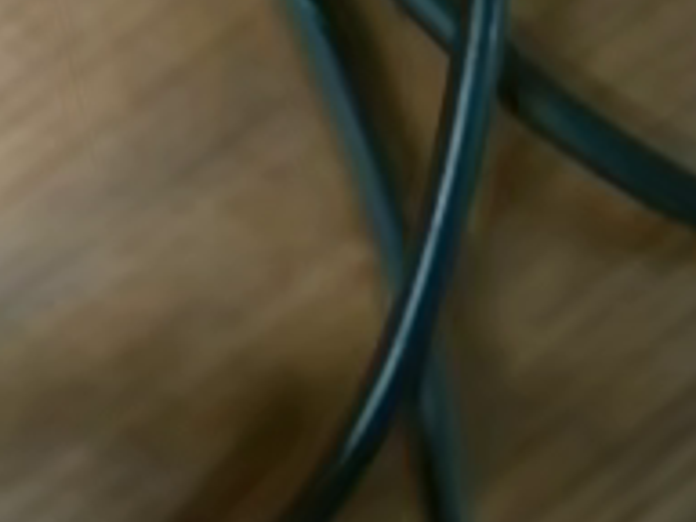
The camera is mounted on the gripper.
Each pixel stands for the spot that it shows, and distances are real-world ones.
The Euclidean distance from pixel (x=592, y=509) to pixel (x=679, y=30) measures 44 mm.
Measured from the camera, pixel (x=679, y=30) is 106 mm away.
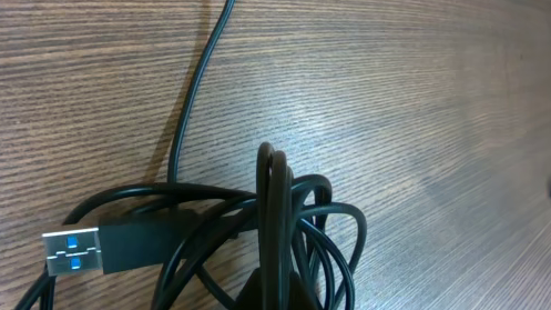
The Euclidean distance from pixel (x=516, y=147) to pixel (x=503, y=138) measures 34 mm.
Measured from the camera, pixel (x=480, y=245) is 311 mm away.
